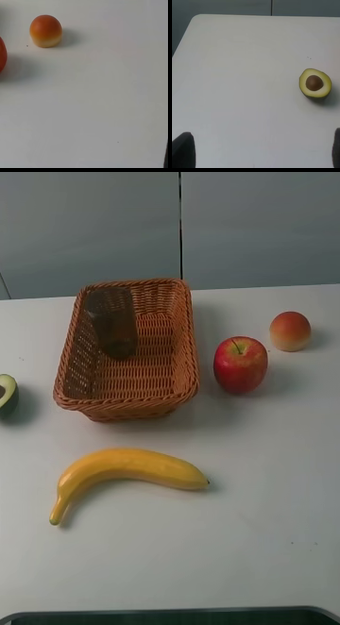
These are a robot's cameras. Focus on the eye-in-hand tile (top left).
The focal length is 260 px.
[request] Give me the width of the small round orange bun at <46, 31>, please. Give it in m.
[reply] 0.066 meters
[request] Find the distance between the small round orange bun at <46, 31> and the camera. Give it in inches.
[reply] 20.3 inches
